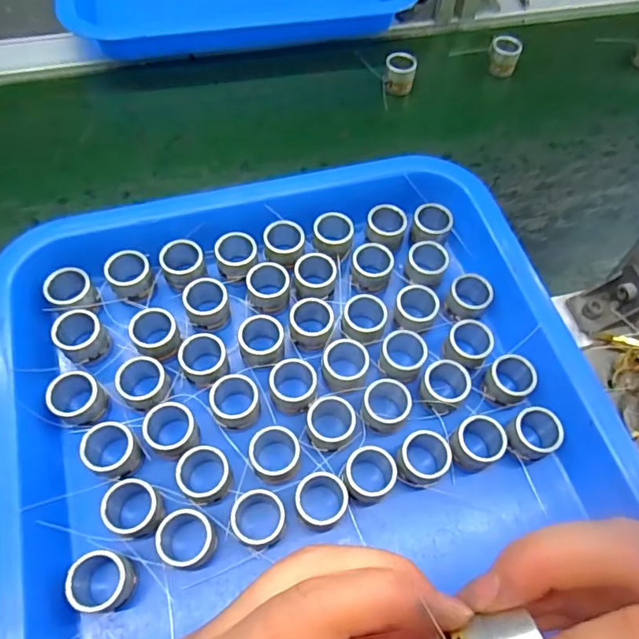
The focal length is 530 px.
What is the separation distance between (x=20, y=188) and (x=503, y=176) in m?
0.35

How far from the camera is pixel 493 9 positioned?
1.661 feet

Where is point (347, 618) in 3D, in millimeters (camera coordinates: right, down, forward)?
(7, 75, 129)

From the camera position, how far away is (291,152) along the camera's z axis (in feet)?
1.32

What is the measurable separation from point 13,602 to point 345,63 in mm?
433

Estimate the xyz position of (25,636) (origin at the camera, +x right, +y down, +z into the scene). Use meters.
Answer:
(-0.117, 0.126, 0.208)

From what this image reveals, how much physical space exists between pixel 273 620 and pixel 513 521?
0.593 feet

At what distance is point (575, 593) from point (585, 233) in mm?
295

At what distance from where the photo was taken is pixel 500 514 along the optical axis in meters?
0.27

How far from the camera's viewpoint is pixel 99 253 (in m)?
0.31

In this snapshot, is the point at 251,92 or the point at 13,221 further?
the point at 251,92

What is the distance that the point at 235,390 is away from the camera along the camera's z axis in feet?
0.96

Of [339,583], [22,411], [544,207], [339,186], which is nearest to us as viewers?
[339,583]

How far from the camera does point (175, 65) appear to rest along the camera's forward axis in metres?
0.45

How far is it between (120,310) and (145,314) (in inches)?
1.24

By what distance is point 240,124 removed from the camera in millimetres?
412

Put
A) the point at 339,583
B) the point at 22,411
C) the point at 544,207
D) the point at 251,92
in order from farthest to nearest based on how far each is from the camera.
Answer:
the point at 251,92 → the point at 544,207 → the point at 22,411 → the point at 339,583

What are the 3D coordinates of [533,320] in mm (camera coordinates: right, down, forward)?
(121, 1, 294)

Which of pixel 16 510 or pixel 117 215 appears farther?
pixel 117 215

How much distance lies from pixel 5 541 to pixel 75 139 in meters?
0.29

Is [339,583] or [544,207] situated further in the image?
[544,207]

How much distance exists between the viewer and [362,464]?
0.28 meters

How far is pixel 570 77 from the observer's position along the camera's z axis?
477 mm
